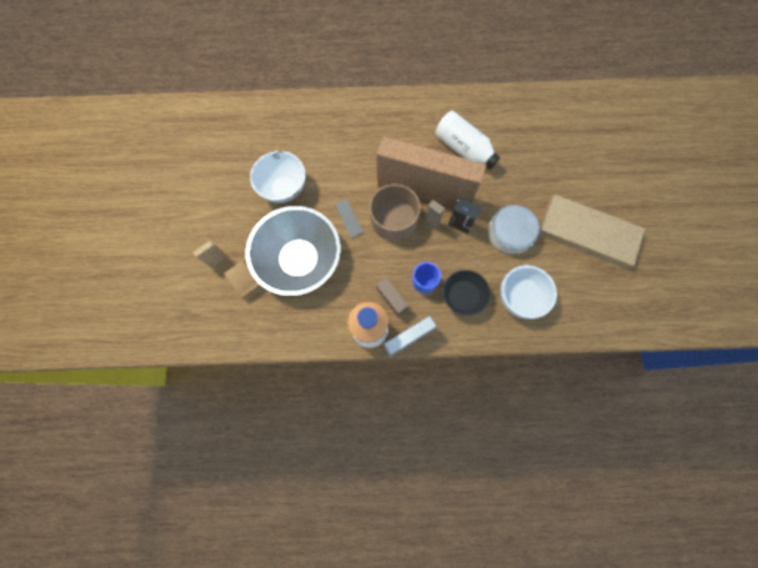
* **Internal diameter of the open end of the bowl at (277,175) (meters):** 0.093
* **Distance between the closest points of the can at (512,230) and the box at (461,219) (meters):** 0.028
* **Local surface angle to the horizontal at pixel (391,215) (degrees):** 0
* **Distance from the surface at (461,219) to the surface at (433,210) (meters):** 0.055
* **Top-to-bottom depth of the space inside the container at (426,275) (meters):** 0.043
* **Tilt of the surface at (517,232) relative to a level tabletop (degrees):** 0
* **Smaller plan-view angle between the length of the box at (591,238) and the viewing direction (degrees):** 64
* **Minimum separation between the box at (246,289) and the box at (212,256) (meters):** 0.033
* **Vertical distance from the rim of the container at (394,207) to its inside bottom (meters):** 0.050
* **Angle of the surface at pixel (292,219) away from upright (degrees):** 43
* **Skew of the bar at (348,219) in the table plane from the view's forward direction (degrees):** 24
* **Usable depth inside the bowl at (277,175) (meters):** 0.047
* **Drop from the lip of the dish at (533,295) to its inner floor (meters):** 0.033
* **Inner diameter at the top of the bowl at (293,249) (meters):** 0.152
